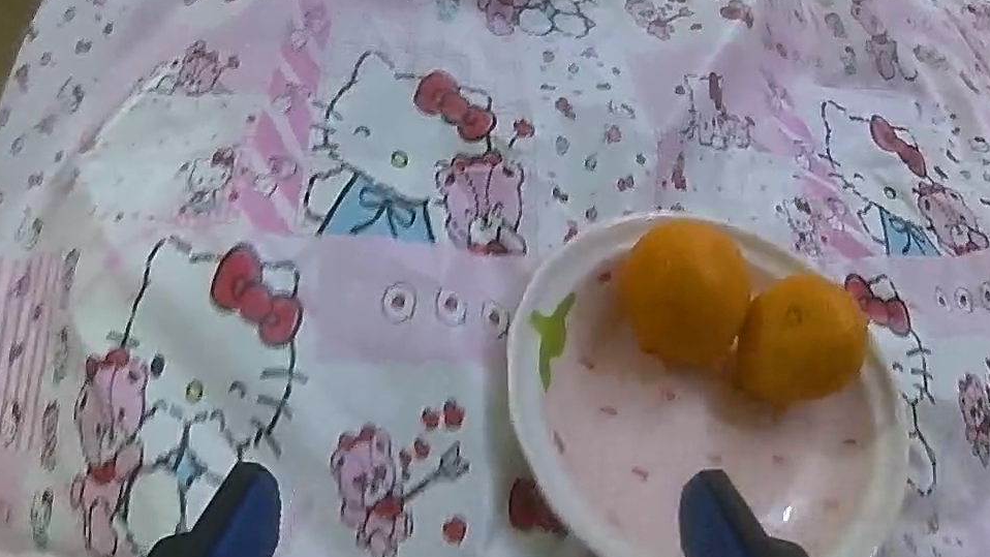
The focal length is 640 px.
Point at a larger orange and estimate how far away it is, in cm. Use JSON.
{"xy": [682, 283], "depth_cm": 26.0}
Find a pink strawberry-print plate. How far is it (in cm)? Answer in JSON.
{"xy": [614, 428], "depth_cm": 26.9}
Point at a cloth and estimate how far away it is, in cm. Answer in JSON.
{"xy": [447, 7], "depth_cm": 37.9}
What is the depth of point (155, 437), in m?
0.21
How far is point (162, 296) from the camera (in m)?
0.24
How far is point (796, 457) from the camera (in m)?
0.27
